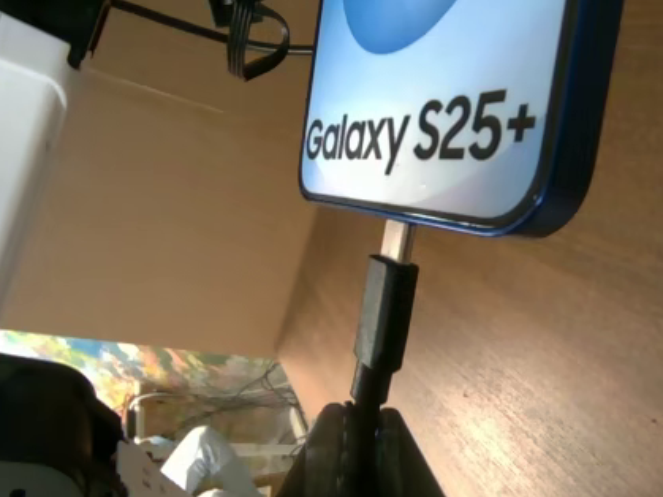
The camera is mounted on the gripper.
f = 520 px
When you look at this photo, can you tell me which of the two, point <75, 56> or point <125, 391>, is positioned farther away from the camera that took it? point <125, 391>
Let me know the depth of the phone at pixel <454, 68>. ~0.068 m
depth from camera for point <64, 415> ~0.284 m
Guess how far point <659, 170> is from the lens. ~0.337 m
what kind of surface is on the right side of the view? it's a brown surface that looks like wood.
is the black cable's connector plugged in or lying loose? it's up against the bottom edge of the device, and looks to be plugged in or about to be.
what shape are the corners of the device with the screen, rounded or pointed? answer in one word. rounded
